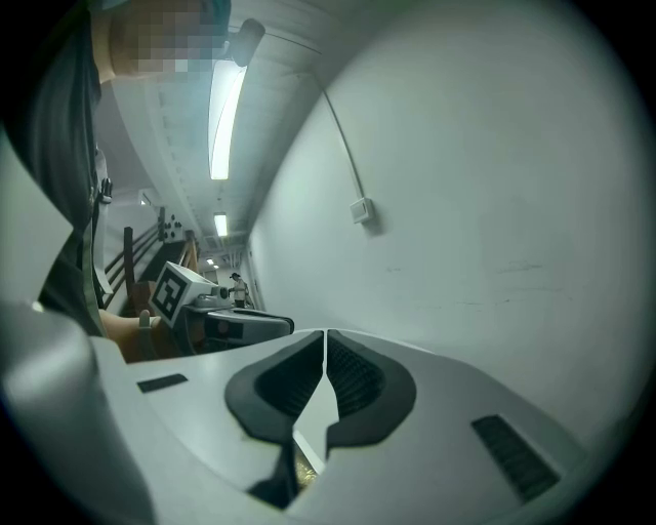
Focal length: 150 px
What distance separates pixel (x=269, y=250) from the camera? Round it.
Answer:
2.1 m
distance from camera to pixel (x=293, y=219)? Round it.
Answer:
1.3 m
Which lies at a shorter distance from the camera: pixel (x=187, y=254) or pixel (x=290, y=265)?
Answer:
Pixel (x=290, y=265)
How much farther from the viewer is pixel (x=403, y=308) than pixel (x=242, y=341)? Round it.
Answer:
0.4 m
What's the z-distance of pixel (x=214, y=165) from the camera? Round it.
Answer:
1.1 m
